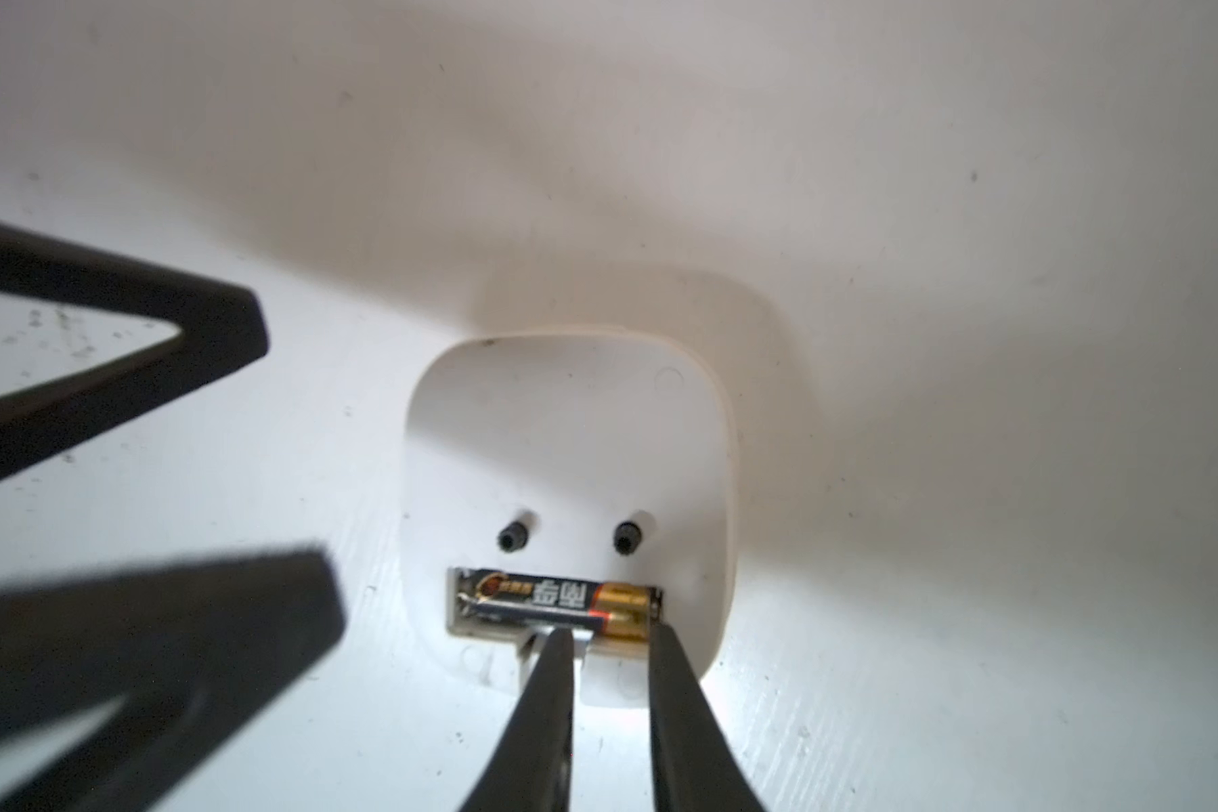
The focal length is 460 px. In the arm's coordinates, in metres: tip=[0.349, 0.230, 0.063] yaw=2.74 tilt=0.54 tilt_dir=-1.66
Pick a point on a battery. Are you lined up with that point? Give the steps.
Battery: pixel (616, 610)
Spot straight below the gripper: (626, 599)
Offset right in the picture ≈ -0.003 m
Offset up in the picture ≈ -0.003 m
Picture right, in the arm's axes = (cos(yaw), sin(yaw)) = (cos(2.74), sin(2.74)) = (-0.920, 0.391)
Picture up, in the arm's axes = (-sin(yaw), cos(yaw)) = (-0.391, -0.920)
Move = offset right × picture right + offset up × picture up = -0.003 × (-0.920, 0.391) + (-0.003) × (-0.391, -0.920) = (0.004, 0.002) m
New position = tip + move = (0.349, 0.230) + (0.004, 0.002) = (0.353, 0.232) m
Length of the move = √(0.004² + 0.002²) = 0.004 m
Lined up (within 0.02 m)? 0.004 < 0.02, so yes
